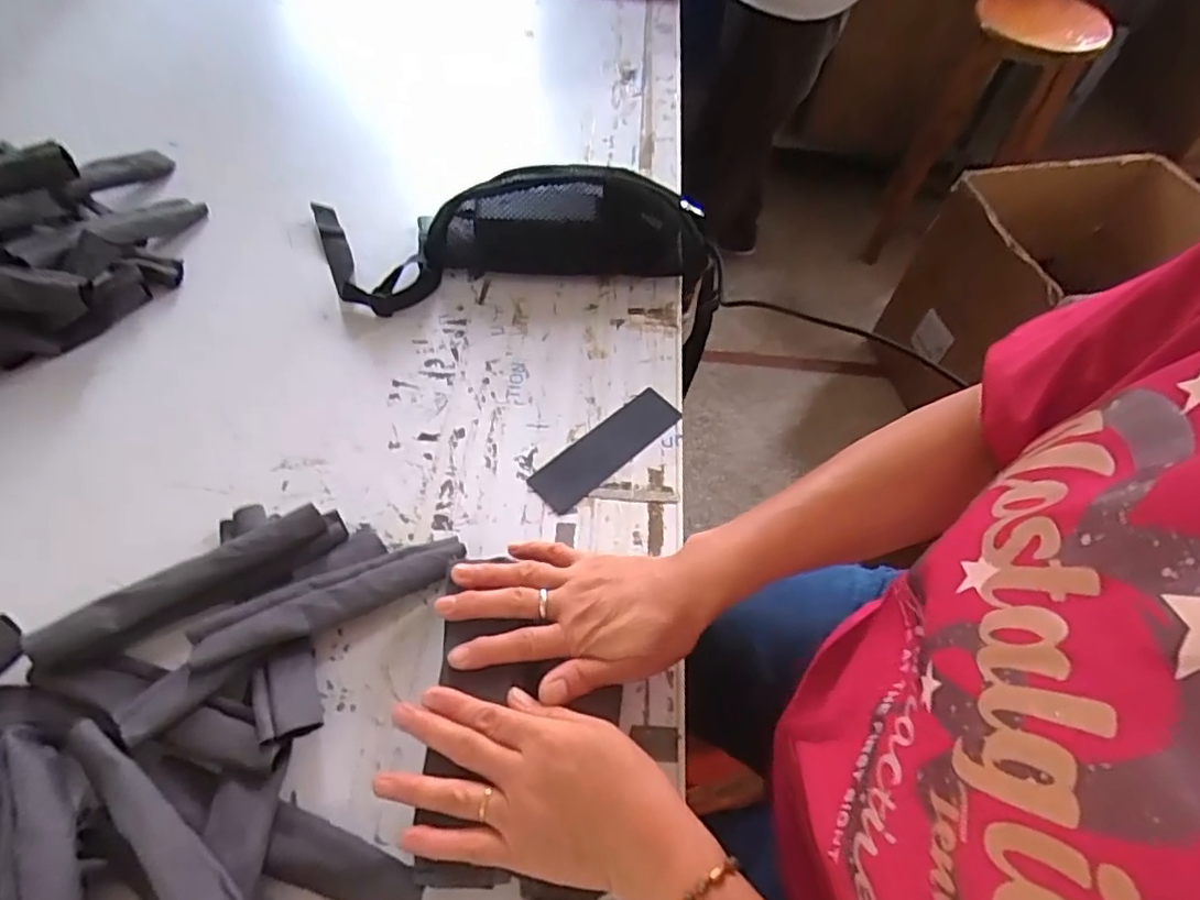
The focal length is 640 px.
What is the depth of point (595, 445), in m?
0.559
